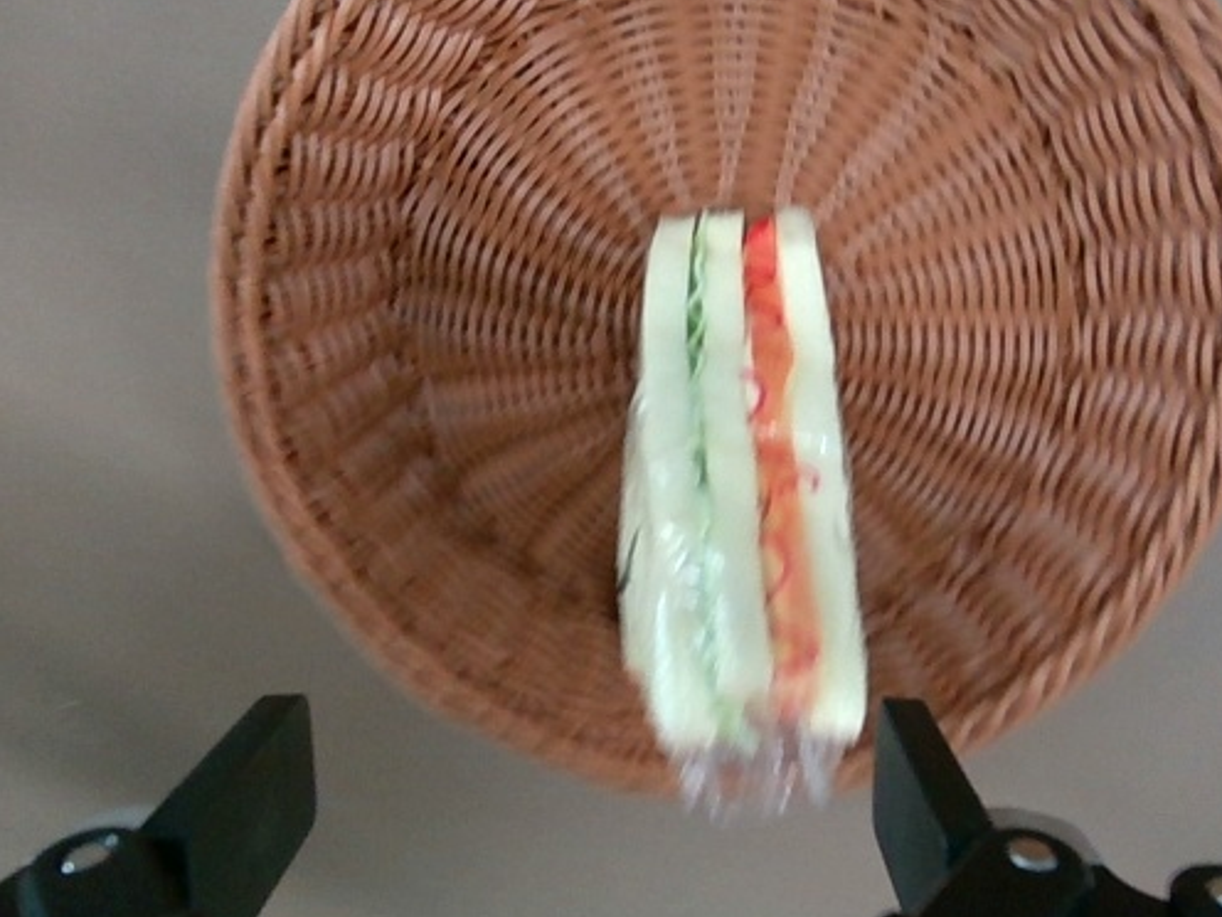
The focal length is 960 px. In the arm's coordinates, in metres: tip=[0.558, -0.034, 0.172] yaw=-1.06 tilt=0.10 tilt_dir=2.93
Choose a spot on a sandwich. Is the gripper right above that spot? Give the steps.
Sandwich: at (745, 521)
Going straight down, the gripper lands at: (639, 553)
Offset right in the picture: about 0.026 m
Offset up in the picture: about 0.010 m
Picture right, in the arm's axes = (cos(yaw), sin(yaw)) = (cos(-1.06), sin(-1.06)) = (0.489, -0.872)
Picture up, in the arm's axes = (-sin(yaw), cos(yaw)) = (0.872, 0.489)
Move = offset right * picture right + offset up * picture up = 0.026 * (0.489, -0.872) + 0.010 * (0.872, 0.489) = (0.021, -0.018) m
Goal = tip + move = (0.558, -0.034) + (0.021, -0.018) = (0.579, -0.052) m
Distance to move = sqrt(0.021^2 + (-0.018)^2) = 0.028 m
Lined up (within 0.02 m)? 0.028 >= 0.02, so no
